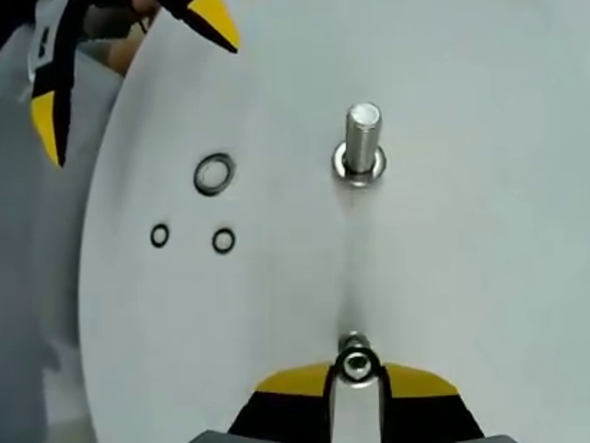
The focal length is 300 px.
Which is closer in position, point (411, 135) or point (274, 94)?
point (411, 135)

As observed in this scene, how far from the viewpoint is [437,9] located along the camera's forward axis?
9.91 inches

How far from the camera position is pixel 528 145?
7.62 inches

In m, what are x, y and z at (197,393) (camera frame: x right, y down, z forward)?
(-0.073, 0.117, 0.182)

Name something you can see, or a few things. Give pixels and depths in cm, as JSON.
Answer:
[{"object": "small washer", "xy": [358, 361], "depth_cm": 12.4}]

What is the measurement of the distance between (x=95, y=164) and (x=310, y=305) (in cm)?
25.3

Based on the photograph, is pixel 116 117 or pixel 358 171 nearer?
pixel 358 171

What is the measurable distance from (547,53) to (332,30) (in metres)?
0.253

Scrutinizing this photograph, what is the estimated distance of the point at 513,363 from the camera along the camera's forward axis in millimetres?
152

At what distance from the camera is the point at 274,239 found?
0.665 ft

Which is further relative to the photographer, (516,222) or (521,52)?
(521,52)

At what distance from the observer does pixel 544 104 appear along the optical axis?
20.2 centimetres

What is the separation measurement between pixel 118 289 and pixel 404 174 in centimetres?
23.7

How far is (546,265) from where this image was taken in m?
0.166

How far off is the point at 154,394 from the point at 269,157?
199mm

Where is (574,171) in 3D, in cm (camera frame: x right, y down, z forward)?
(24.1, -4.8, 18.0)

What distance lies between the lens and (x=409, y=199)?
0.196 m

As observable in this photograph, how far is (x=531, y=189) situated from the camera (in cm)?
18.4
